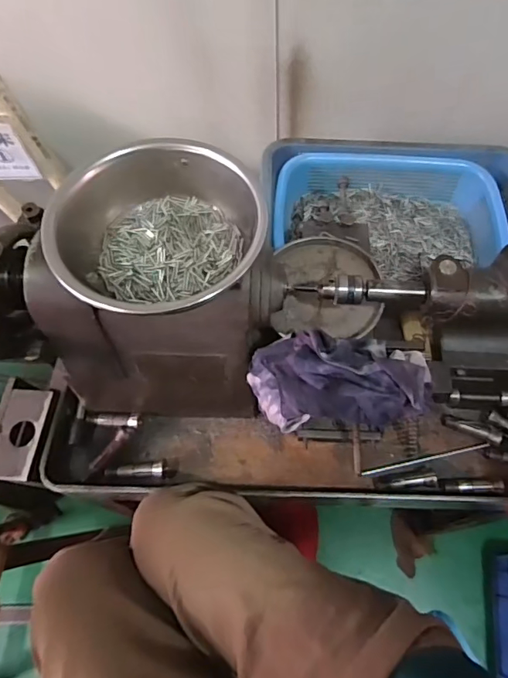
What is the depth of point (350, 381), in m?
0.434
